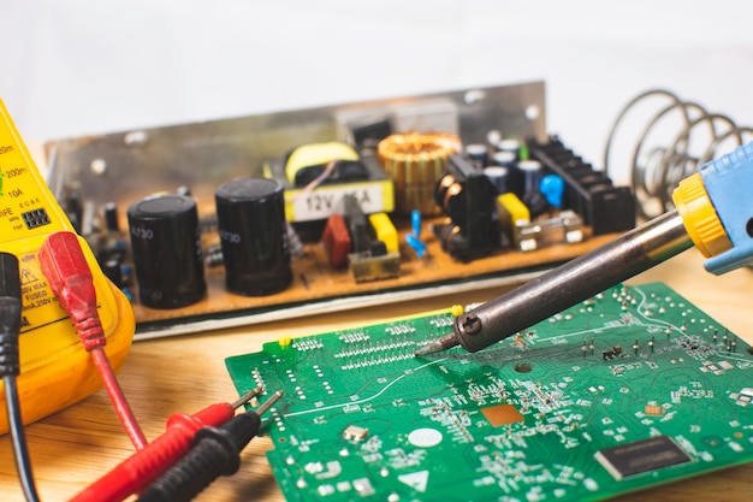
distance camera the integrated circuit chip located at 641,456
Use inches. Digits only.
14.2
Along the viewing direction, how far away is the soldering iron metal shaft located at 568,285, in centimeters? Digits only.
37.5
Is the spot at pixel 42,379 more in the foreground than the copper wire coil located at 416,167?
Yes
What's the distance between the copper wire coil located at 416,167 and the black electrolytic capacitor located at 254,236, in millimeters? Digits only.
76
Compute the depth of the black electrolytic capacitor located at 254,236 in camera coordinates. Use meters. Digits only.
0.431
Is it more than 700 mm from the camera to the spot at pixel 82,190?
No
